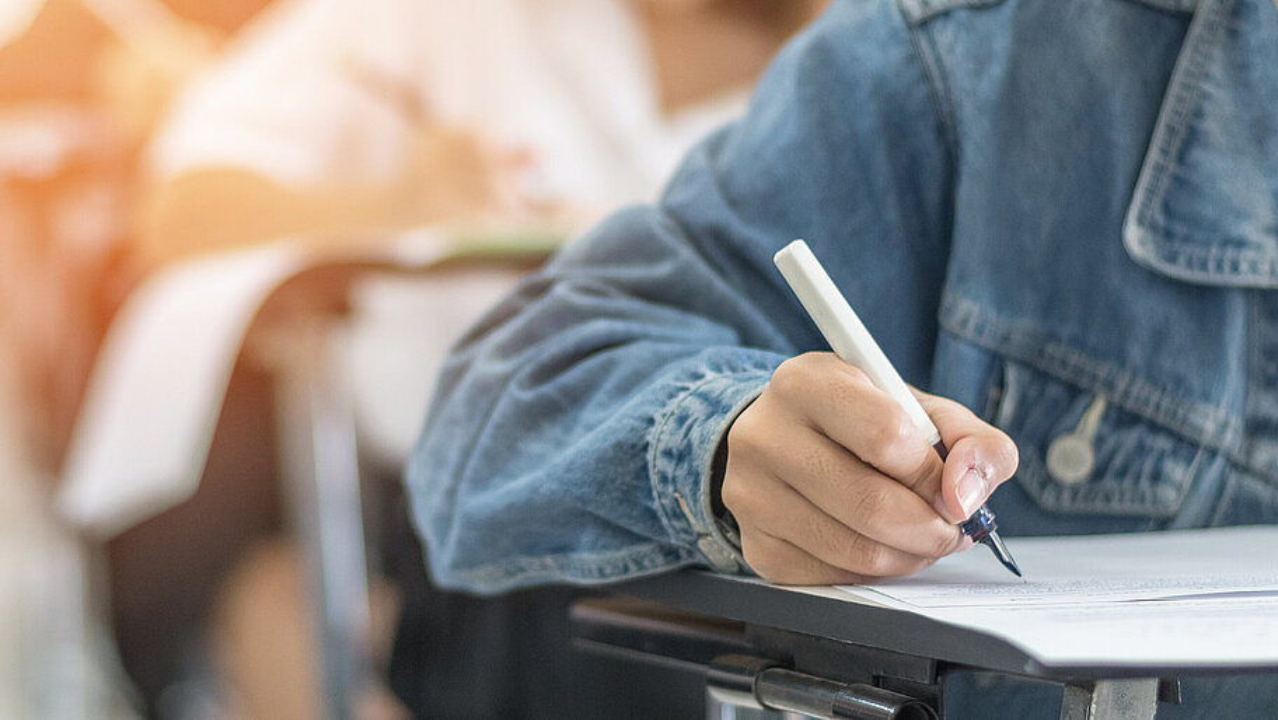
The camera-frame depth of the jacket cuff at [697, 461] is 62.8 cm.
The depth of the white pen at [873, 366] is 56.8 cm.
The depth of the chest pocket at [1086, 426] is 74.8 cm.
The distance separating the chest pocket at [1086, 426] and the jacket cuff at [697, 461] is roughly 19.6 cm.
